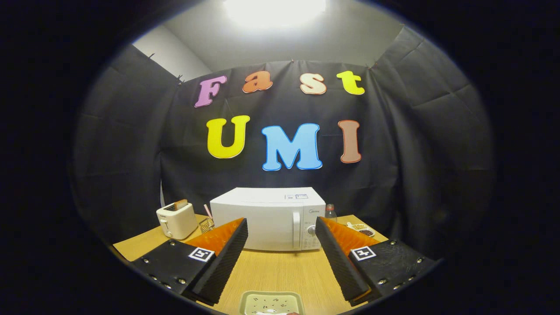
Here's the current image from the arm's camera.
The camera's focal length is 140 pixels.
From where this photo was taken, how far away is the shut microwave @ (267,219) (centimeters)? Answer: 42.6 cm
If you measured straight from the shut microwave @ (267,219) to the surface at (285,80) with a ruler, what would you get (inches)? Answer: 38.4 in
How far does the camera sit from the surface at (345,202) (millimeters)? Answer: 780 mm
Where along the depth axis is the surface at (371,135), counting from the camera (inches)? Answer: 30.5 in
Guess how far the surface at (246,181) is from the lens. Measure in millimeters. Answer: 844 mm
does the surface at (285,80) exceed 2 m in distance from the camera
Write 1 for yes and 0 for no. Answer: 0
